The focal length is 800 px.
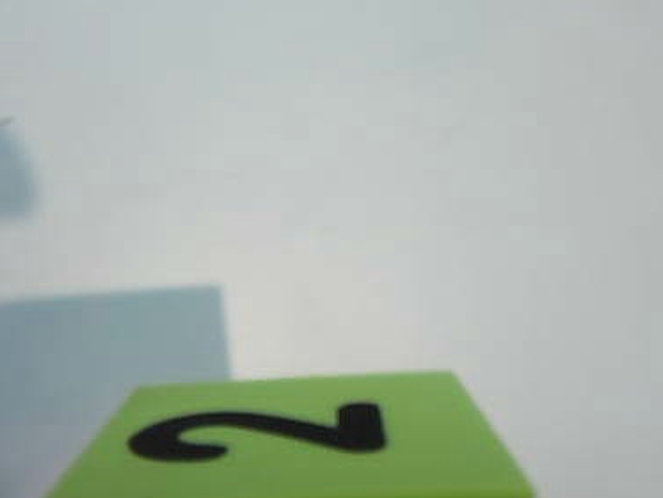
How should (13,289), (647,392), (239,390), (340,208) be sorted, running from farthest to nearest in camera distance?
(647,392)
(340,208)
(13,289)
(239,390)

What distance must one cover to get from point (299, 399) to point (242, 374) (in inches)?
5.19

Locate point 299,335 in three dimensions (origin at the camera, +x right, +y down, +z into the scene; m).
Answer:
(-0.010, 0.027, 0.255)

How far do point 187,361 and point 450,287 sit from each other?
90 mm

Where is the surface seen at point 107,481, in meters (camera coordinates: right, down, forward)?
(-0.024, 0.025, 0.087)

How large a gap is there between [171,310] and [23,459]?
0.06 metres

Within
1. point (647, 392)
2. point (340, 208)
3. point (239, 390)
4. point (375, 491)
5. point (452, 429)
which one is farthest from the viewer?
point (647, 392)

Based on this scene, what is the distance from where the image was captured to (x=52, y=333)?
0.767 ft

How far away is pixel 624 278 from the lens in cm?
29.2

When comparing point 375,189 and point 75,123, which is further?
point 375,189

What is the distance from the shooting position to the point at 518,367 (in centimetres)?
27.7

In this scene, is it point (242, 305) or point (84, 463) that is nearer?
point (84, 463)

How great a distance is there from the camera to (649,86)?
297 millimetres

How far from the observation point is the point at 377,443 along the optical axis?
0.10 m

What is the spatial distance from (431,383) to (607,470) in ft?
0.62

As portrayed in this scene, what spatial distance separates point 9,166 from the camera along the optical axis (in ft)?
0.76

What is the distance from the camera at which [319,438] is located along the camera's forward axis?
0.326 ft

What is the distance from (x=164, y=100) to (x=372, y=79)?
66mm

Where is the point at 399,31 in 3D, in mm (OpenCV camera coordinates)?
(22, -70, 268)

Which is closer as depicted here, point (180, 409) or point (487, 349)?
point (180, 409)

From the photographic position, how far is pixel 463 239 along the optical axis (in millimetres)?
273

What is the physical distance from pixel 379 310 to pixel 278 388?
0.14 meters

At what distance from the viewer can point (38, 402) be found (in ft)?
0.76
